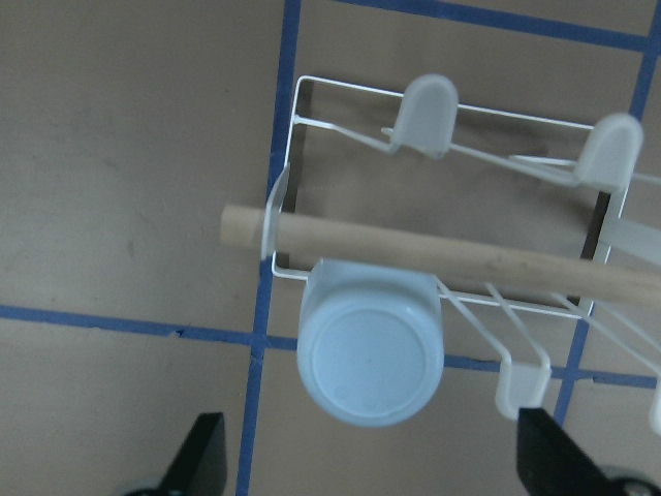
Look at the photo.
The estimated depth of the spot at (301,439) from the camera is 37.4 centimeters.
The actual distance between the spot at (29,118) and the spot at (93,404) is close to 21.0 centimeters.
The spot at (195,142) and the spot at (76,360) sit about 18.4 centimeters from each other.
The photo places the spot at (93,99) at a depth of 30.8 centimeters.
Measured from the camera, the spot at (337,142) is 32.0 centimeters away.
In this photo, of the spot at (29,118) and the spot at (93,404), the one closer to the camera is the spot at (29,118).
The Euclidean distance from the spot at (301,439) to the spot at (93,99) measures 28.6 centimeters.
